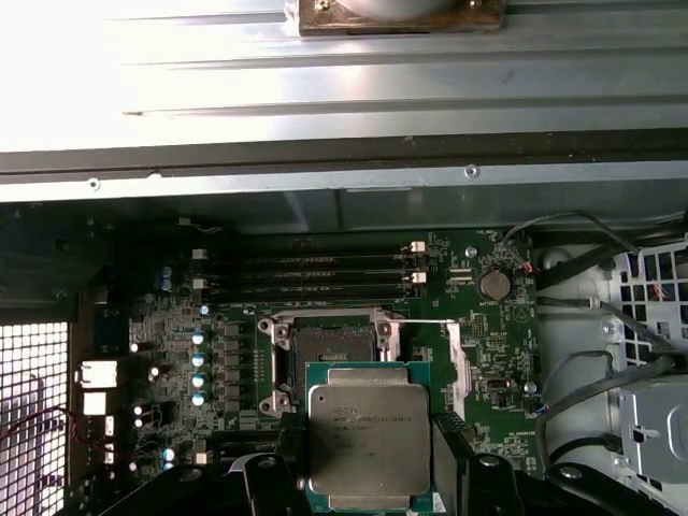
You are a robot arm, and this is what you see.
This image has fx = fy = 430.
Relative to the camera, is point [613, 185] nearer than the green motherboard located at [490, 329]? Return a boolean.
True
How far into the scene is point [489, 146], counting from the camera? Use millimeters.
Approximately 152 millimeters
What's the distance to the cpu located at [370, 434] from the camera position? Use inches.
Approximately 5.9 inches
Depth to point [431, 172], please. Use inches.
Approximately 6.0 inches
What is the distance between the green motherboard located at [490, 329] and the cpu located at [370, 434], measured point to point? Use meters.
Approximately 0.173 meters
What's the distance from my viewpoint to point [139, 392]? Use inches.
Approximately 11.5 inches
